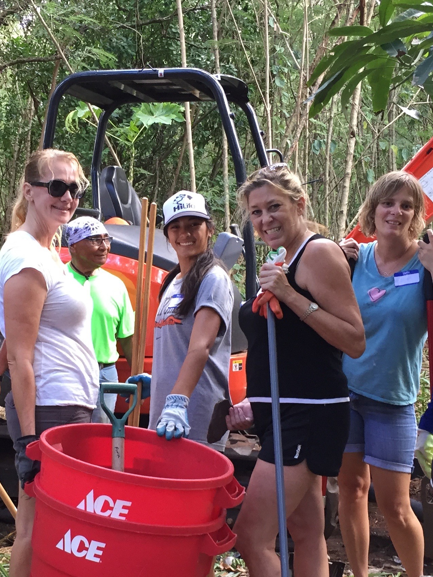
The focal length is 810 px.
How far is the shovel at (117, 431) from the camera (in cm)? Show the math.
Edge pixels: (120, 382), (115, 470)
True size ~ 27.5 cm
Apparent size = sqrt((120 - 115)**2 + (470 - 382)**2) = 88 px
Depth = focal length * true size / apparent size = 810 * 27.5 / 88 = 253.1 cm
